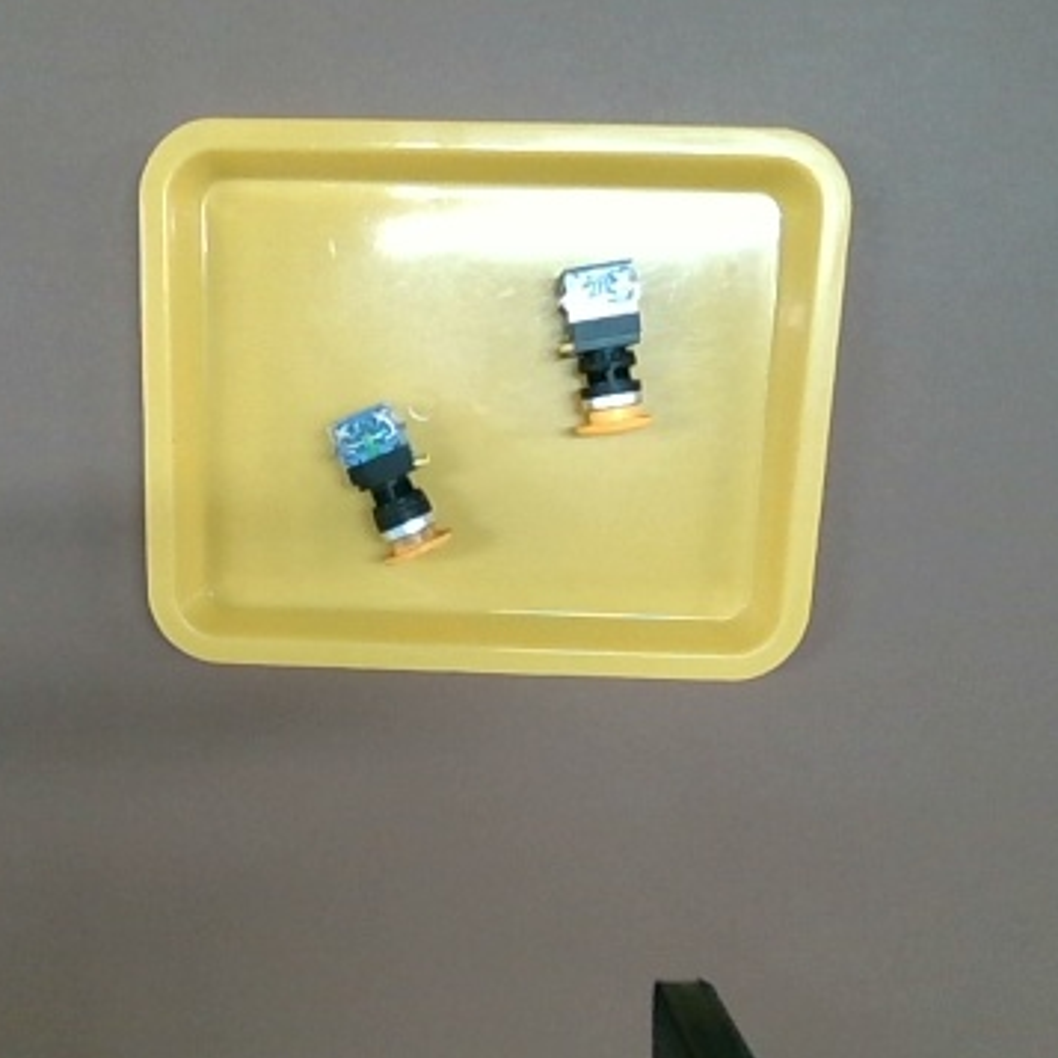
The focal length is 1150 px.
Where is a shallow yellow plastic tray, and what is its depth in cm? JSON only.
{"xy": [336, 265], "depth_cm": 57.1}
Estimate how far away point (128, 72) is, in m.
0.554
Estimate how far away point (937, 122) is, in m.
0.540
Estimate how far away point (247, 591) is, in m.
0.609
